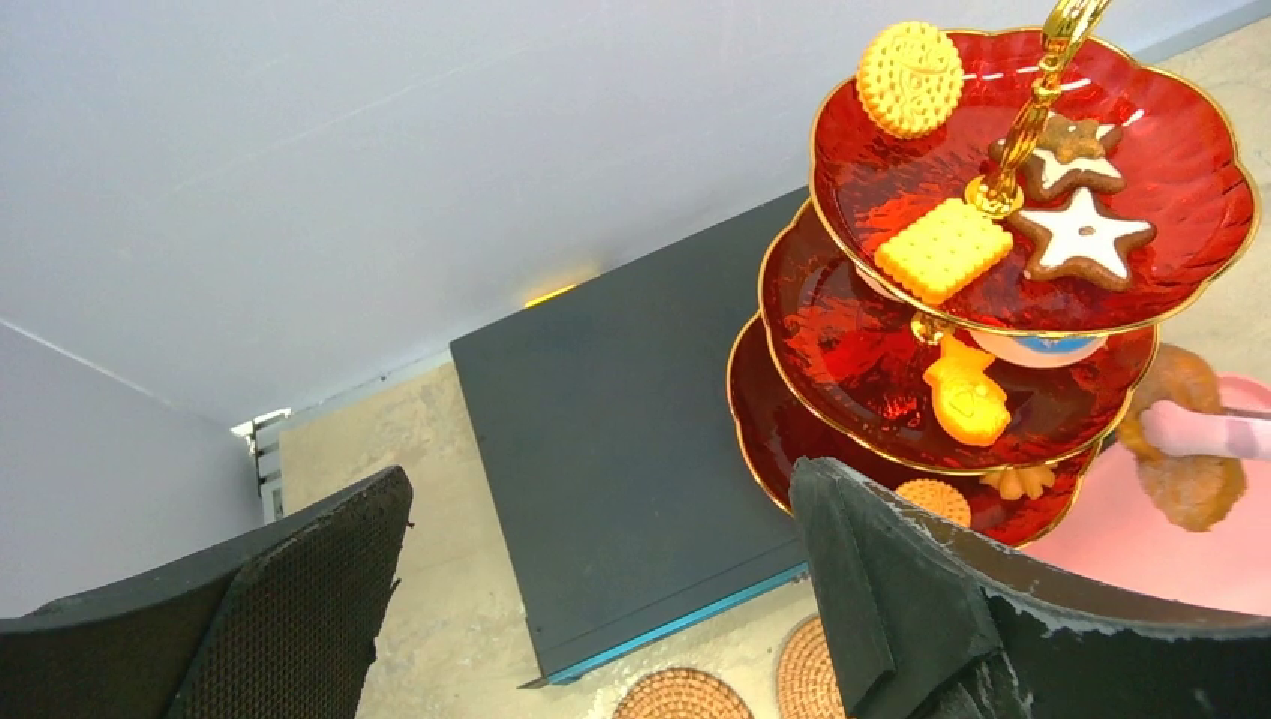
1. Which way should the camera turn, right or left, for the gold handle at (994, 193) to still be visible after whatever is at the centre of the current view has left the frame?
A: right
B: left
A
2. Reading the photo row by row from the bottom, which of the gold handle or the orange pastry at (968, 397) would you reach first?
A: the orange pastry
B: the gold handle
A
